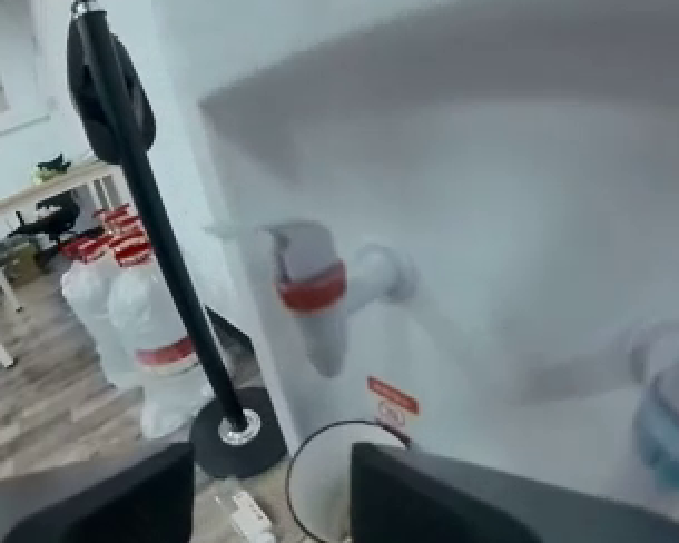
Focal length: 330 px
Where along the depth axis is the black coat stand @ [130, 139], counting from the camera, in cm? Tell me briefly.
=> Maybe 48.0 cm.
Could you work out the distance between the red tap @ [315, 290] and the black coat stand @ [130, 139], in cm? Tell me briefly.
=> Estimated: 55.3 cm.
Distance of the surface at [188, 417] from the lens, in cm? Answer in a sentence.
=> It's 90.2 cm away.
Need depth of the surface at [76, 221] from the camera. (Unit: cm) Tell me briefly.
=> 283.0 cm or so.
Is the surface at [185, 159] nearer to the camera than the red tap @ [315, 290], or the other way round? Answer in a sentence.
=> It looks like the red tap @ [315, 290] is nearer.
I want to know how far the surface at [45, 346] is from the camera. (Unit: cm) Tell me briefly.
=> Approximately 135.9 cm.
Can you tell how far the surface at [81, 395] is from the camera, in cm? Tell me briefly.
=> Roughly 104.2 cm.
